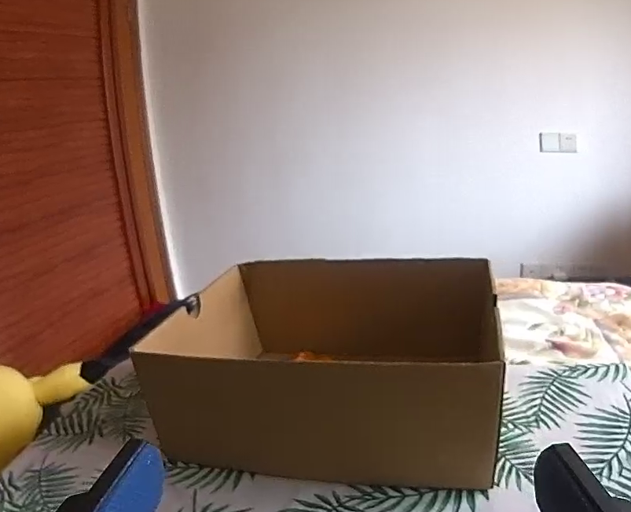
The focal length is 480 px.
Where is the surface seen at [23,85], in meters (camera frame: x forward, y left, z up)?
(0.951, 0.696, 0.422)

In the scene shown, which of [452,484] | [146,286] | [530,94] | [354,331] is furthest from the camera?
[530,94]

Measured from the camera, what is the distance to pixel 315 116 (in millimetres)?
2124

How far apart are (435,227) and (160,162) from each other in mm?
1408

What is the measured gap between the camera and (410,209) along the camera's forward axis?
213.6 cm

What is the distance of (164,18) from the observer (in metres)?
2.153

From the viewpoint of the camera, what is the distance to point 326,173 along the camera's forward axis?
2189mm

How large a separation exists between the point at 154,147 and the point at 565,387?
232.6cm

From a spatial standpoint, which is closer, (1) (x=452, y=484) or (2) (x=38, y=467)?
(1) (x=452, y=484)

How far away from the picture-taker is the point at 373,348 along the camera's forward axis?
570 mm

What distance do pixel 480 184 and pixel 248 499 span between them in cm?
190.4

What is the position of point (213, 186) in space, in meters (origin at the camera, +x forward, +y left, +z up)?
(2.351, 0.506, 0.349)

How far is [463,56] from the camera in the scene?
6.152 ft

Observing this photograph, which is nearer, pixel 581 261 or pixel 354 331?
pixel 354 331

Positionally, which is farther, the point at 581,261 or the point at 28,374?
the point at 581,261

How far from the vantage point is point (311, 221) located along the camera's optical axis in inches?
89.61

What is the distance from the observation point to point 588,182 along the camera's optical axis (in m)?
1.875

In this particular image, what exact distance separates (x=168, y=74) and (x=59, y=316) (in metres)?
1.570

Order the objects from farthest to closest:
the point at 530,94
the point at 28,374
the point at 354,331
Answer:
the point at 530,94 → the point at 28,374 → the point at 354,331

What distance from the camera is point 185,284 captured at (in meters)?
2.561

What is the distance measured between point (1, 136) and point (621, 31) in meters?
2.244

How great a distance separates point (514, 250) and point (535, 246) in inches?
3.98

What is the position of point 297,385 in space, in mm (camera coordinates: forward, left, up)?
(343, 14, -93)
